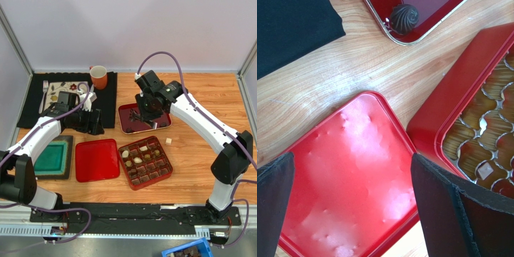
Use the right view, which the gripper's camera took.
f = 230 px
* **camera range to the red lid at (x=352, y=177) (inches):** 10.6
